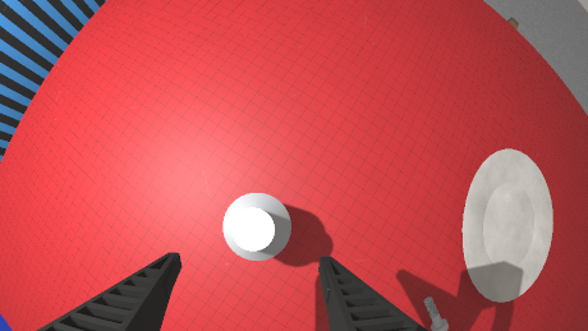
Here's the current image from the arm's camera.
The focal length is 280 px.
The Euclidean distance from the point at (116, 266) to the bolt @ (437, 323) measures 0.414 m.
Looking through the camera, the bottle @ (257, 226) is about 0.183 m away.
The camera is separated from the bolt @ (437, 323) by 0.276 m.
From the lens, the point at (97, 289) is about 0.271 m away.
The distance from the camera to the plate @ (506, 225) comes out to 0.317 m.
